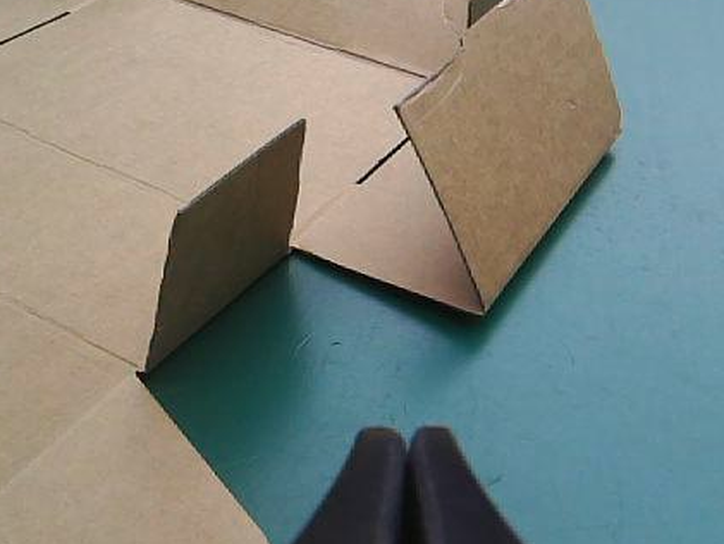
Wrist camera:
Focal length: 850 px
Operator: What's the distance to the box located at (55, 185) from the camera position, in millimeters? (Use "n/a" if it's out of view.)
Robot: From the look of it, the box located at (55, 185) is 438 mm from the camera.
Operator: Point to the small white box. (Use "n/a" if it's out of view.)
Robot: n/a
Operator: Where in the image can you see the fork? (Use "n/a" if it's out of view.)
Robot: n/a
